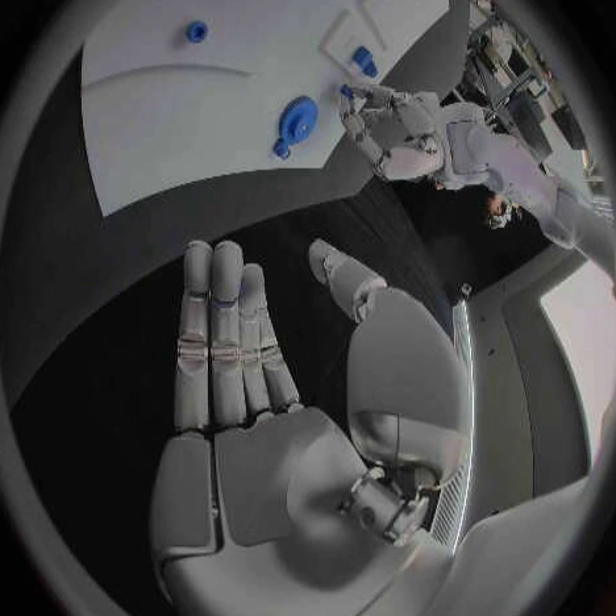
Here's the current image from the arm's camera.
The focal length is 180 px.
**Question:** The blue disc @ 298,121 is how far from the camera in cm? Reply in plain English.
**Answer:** I'd say 18.0 centimetres.

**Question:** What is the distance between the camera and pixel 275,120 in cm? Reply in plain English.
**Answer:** I'd say 17.3 centimetres.

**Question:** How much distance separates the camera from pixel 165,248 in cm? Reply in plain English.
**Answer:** 20.5 centimetres, roughly.

